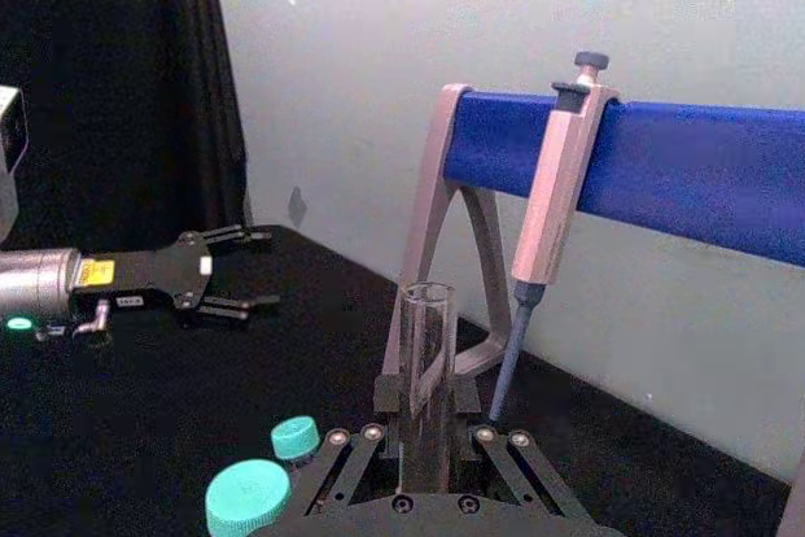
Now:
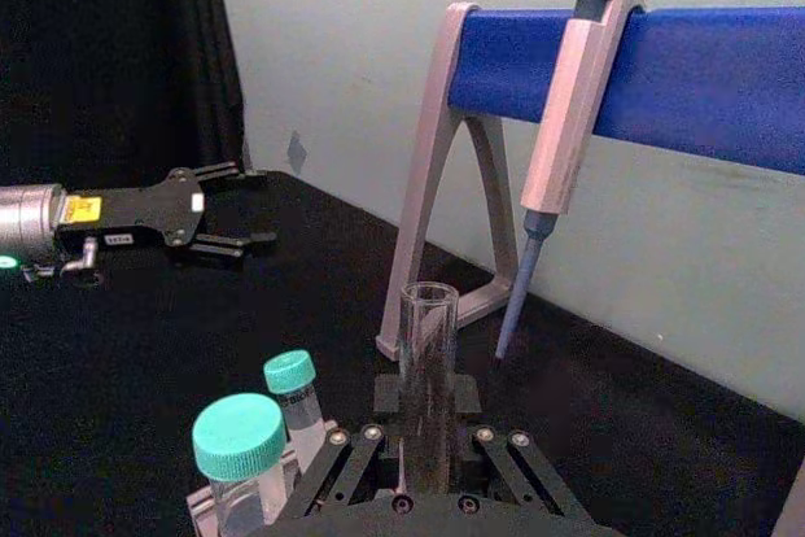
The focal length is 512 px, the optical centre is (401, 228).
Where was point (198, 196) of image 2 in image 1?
[207, 259]
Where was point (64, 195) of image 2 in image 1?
[79, 258]
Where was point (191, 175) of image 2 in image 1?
[199, 238]
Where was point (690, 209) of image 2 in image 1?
[673, 275]
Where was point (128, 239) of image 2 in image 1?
[139, 301]
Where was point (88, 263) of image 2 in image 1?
[101, 325]
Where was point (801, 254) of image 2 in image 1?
[777, 320]
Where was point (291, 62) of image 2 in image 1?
[294, 124]
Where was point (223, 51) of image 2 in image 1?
[229, 111]
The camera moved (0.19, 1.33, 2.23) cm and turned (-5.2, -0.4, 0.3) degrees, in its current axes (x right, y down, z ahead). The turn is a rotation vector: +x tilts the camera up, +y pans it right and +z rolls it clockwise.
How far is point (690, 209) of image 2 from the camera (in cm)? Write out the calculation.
Same point in image 1: (673, 275)
Lens distortion: small
Corrected for the turn = (673, 275) rotated by (5.2, 0.4, -0.3) degrees = (677, 227)
Shift in y = 227 − 209 = 18 px
Pixels from centre = 227 − 228 = -1 px
Depth = (focal length × move down − pixels from centre × move ahead) ÷ shift = (512 × 1.33 − (-1) × 2.23) ÷ 18 = (680.96 − (-2.23)) ÷ 18 = 683.19 ÷ 18 = 38.0 cm
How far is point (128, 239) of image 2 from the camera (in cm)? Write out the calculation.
Same point in image 1: (139, 301)
Lens distortion: small
Corrected for the turn = (139, 301) rotated by (5.2, 0.4, -0.3) degrees = (146, 255)
Shift in x = 146 − 128 = 18 px
Pixels from centre = 146 − 401 = -255 px
Depth = (focal length × move right − pixels from centre × move ahead) ÷ shift = (512 × 0.19 − (-255) × 2.23) ÷ 18 = (97.28 − (-568.65)) ÷ 18 = 665.93 ÷ 18 = 37.0 cm
